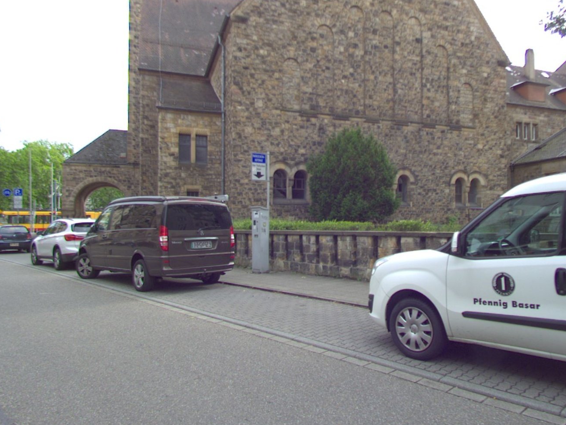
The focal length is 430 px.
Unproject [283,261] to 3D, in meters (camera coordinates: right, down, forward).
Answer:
(0.01, 1.29, 11.72)

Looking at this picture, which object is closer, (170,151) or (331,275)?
(331,275)

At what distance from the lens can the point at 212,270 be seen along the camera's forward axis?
9320 millimetres

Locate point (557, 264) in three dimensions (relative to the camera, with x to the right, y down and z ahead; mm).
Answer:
(2191, 405, 3290)

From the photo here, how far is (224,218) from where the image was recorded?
9.67 metres

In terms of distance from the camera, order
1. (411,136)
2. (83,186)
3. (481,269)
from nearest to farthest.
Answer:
1. (481,269)
2. (411,136)
3. (83,186)

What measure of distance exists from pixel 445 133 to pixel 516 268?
21.7m

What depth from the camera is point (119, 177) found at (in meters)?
42.4

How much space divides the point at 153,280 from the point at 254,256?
3963 millimetres

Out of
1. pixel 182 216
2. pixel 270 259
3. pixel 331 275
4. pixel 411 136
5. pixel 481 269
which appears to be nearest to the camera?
pixel 481 269

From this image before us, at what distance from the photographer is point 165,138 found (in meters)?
21.6

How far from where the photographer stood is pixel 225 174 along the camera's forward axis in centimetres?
2206

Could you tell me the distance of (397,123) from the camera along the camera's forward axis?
2249cm

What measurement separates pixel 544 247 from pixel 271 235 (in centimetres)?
905

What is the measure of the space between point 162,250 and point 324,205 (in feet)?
37.2

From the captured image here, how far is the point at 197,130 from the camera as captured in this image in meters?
22.1

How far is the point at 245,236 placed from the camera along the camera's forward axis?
513 inches

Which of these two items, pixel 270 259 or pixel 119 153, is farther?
pixel 119 153

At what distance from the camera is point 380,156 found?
63.5 feet

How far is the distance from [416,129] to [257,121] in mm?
8731

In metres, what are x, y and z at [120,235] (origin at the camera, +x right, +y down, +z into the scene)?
(-3.61, 0.49, 10.02)

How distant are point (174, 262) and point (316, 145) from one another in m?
13.7
